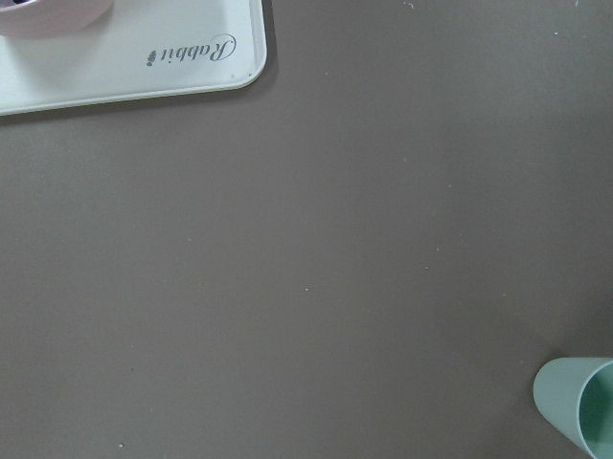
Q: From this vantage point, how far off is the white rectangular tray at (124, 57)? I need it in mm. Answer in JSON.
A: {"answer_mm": 430}
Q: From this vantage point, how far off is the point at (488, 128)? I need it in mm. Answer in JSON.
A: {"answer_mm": 417}
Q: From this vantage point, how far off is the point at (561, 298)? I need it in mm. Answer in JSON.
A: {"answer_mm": 391}
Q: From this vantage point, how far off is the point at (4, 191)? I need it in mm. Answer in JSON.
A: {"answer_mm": 410}
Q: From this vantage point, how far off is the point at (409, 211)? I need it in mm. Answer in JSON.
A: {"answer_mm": 404}
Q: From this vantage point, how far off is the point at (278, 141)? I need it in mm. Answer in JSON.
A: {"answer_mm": 417}
